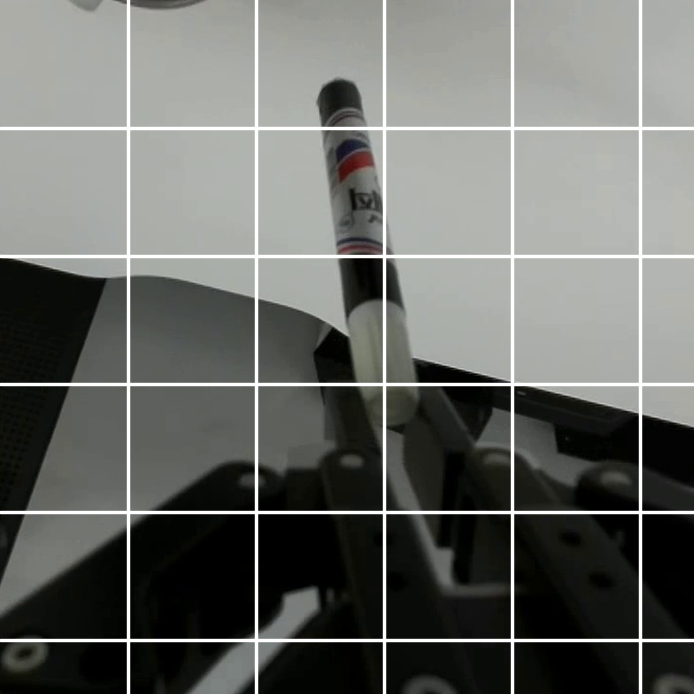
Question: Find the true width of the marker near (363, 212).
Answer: About 0.014 meters.

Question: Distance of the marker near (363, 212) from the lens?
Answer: About 0.195 meters.

